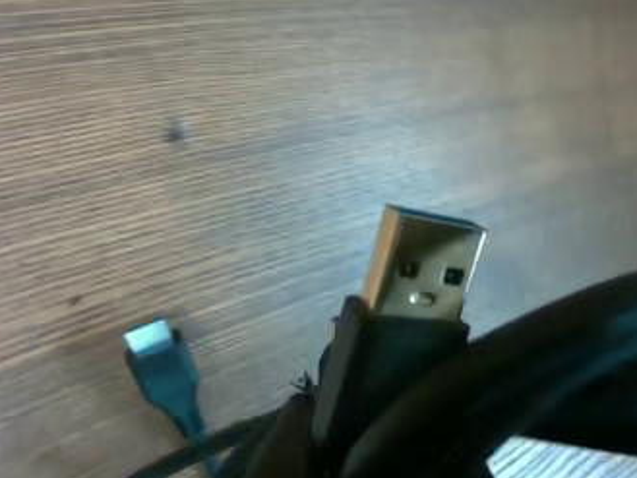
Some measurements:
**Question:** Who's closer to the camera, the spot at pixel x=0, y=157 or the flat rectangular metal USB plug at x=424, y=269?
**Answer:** Should be the flat rectangular metal USB plug at x=424, y=269.

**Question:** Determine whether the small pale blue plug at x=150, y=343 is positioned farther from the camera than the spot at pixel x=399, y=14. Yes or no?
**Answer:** no

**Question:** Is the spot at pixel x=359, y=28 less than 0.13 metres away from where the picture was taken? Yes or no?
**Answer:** no

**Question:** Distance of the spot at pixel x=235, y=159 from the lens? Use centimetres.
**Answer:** The spot at pixel x=235, y=159 sits about 27.0 centimetres away.

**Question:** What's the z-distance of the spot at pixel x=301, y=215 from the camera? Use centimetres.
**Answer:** Estimated at 28.6 centimetres.

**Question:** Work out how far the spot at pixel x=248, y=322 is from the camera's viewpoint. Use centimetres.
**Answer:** Roughly 27.1 centimetres.

